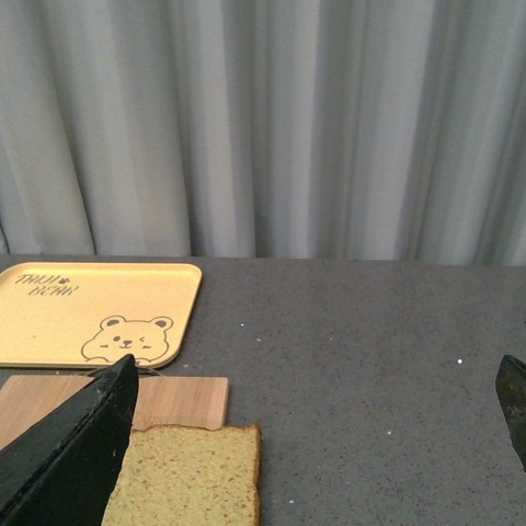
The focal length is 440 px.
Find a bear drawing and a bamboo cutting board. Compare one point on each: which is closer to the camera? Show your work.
Bear drawing: at (141, 339), depth ≈ 54.4 cm
Bamboo cutting board: at (185, 400), depth ≈ 44.3 cm
Comparison: 44.3 < 54.4
Closer: bamboo cutting board
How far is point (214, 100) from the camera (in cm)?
61.1
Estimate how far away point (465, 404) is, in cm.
45.3
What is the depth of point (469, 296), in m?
0.635
